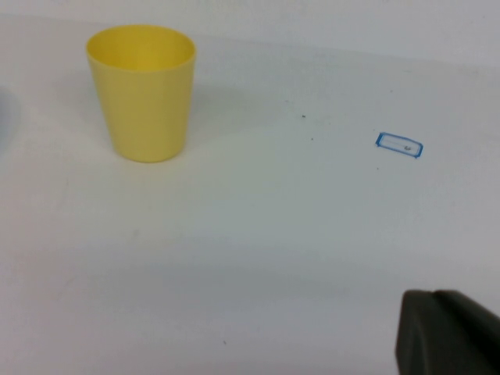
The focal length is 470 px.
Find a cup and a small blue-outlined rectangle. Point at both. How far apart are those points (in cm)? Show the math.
Cup: pixel (141, 62), depth ~ 38.4 cm
Small blue-outlined rectangle: pixel (398, 144), depth ~ 41.9 cm
Offset across the image ~ 22.8 cm
Depth offset = 41.9 - 38.4 = 3.5 cm
Distance = sqrt(offset across the image**2 + depth offset**2) = sqrt(22.8**2 + 3.5**2) = 23.1 cm
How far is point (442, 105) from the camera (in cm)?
47.2
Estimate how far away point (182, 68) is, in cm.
32.6
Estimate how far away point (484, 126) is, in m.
0.45
